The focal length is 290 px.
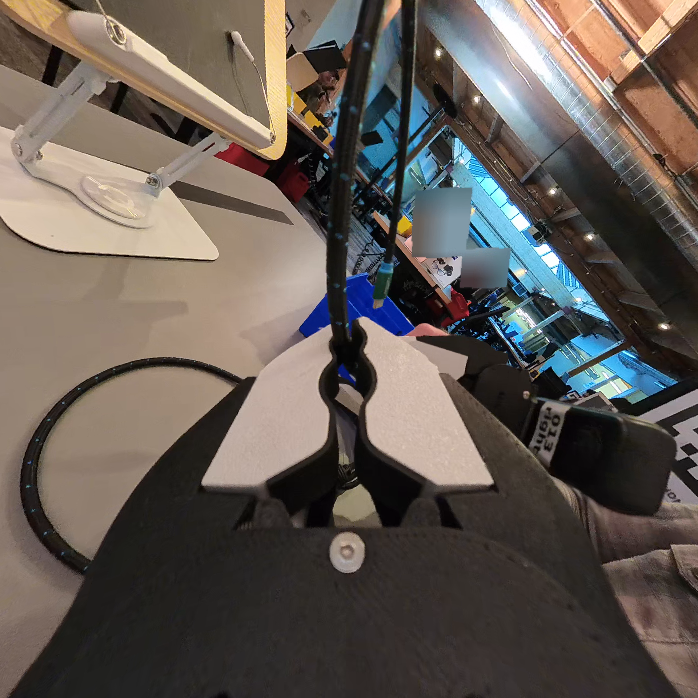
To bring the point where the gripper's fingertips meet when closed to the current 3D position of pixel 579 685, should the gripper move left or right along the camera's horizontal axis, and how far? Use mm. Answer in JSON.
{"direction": "right", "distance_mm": 29}

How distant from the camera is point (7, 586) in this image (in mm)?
144

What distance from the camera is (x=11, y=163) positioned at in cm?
28.3

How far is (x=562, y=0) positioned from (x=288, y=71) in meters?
3.092

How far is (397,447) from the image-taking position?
71 millimetres

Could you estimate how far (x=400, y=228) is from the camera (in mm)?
2303

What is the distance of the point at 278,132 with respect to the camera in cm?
40.7

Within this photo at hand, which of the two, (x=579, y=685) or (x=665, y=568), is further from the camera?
(x=665, y=568)

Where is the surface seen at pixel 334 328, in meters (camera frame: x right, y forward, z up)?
(-0.005, 0.104, 0.007)

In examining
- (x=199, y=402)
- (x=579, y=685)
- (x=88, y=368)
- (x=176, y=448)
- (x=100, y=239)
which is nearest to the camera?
(x=579, y=685)

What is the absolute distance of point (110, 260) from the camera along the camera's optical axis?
11.89 inches

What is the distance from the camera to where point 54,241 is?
266 mm

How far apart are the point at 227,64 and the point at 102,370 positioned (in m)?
0.329

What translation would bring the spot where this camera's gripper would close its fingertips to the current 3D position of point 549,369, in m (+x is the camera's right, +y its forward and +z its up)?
(1.611, 2.216, -0.173)

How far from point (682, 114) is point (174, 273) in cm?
471.9

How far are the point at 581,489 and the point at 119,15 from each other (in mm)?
417

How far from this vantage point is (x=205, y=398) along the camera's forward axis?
0.285m

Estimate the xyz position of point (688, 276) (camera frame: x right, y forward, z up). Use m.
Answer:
(3.960, 3.420, 0.851)

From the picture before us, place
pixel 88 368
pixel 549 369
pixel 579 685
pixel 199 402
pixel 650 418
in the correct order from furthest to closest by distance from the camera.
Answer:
pixel 549 369 → pixel 650 418 → pixel 199 402 → pixel 88 368 → pixel 579 685

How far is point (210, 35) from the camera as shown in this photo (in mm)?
282

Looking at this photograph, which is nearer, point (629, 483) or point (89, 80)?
point (629, 483)

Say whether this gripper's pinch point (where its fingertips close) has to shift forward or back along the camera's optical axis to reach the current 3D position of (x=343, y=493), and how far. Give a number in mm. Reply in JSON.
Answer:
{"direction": "forward", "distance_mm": 195}

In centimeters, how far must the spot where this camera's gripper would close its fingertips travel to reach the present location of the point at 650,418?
81.5

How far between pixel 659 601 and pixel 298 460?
411mm

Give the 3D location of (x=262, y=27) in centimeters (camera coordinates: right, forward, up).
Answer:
(-10.4, 35.0, 38.4)

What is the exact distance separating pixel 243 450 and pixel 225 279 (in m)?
0.407

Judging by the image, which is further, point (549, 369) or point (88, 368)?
point (549, 369)
